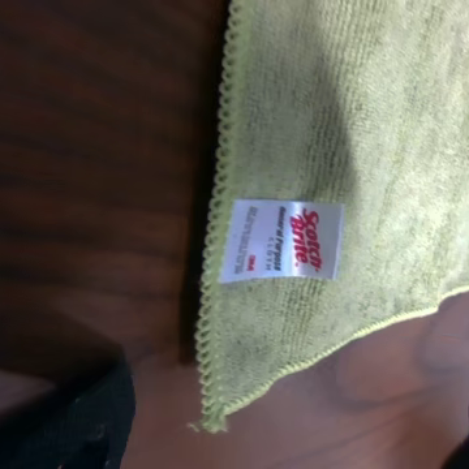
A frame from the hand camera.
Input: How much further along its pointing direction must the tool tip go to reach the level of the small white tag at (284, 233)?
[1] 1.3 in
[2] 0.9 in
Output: 1
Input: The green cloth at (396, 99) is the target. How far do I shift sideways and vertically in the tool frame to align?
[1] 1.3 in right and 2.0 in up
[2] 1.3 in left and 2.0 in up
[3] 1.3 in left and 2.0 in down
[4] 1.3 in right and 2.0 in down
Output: 1
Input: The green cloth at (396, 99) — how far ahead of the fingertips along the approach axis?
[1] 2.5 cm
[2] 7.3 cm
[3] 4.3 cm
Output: 2
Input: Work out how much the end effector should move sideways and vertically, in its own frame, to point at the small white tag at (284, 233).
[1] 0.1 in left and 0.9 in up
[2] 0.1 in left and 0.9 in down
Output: 1
